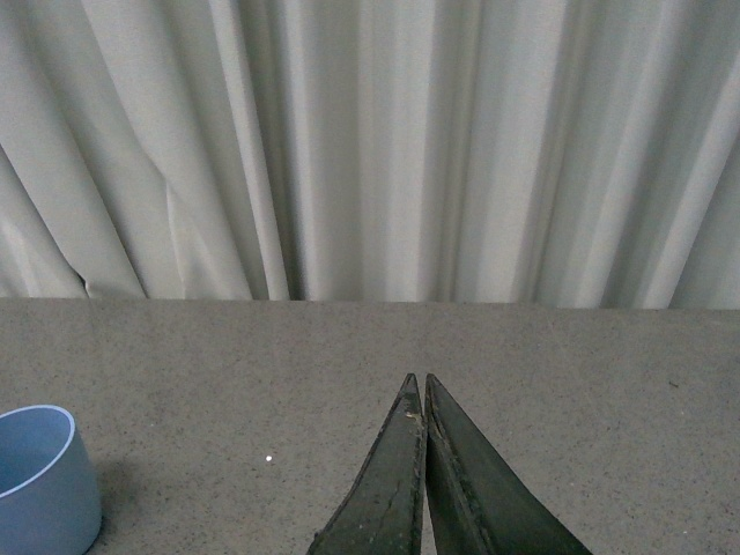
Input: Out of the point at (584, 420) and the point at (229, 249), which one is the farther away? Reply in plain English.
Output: The point at (229, 249) is the more distant one.
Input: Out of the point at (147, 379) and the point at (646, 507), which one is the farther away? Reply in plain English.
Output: The point at (147, 379) is the more distant one.
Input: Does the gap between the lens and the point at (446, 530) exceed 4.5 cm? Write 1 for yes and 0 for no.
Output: 1
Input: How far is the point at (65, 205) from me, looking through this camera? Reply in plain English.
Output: Estimated at 56 cm.
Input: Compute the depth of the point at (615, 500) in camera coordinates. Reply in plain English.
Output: It's roughly 38 cm from the lens.
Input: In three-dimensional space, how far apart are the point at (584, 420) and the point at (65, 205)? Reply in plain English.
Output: My estimate is 65 cm.
